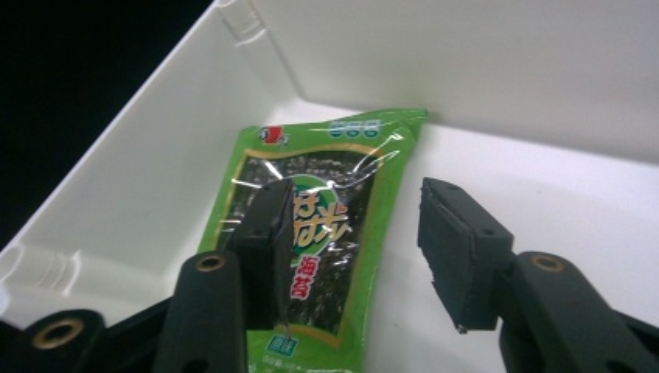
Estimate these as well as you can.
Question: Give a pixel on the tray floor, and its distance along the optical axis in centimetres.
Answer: (561, 187), 14.7 centimeters

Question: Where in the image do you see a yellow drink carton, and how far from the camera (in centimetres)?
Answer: I don't see any yellow drink carton in this image.

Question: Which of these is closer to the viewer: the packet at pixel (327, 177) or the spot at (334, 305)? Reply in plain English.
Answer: The spot at (334, 305), by the look of it.

